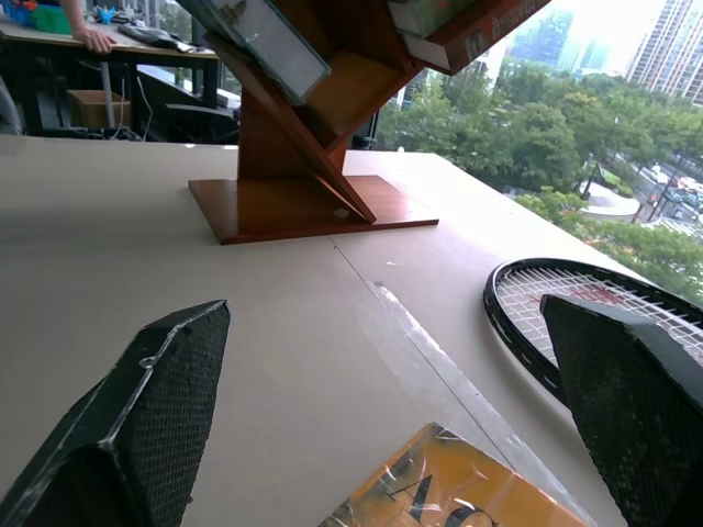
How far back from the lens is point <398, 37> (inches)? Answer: about 16.1 inches
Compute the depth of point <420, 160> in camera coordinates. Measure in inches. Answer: about 33.8 inches
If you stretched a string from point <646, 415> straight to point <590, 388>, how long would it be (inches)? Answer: about 0.6 inches
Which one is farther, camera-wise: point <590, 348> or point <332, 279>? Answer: point <332, 279>
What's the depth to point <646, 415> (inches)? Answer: about 2.6 inches
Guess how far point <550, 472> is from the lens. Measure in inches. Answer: about 10.3 inches
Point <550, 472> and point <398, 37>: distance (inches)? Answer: about 15.0 inches
